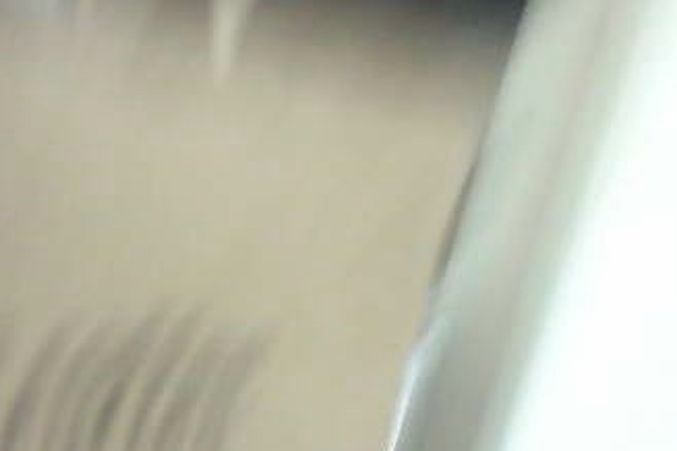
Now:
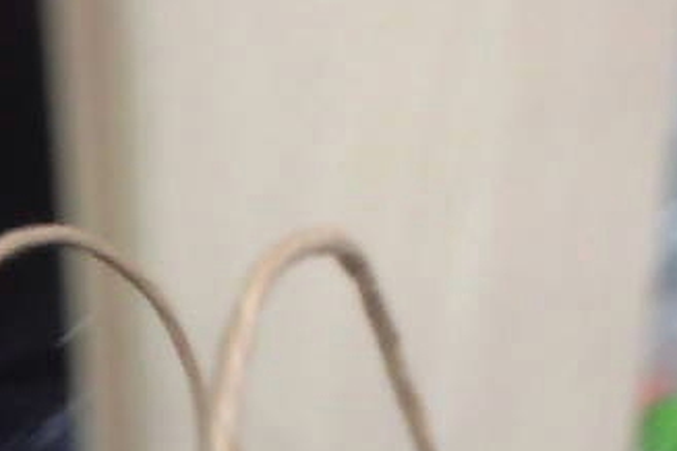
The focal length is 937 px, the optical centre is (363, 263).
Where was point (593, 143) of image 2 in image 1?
out of view
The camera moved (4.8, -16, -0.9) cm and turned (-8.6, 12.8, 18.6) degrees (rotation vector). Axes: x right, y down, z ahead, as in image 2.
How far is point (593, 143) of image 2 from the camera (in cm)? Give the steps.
In image 1: out of view, so can't triangulate
Depth by eye ≈ 32.4 cm
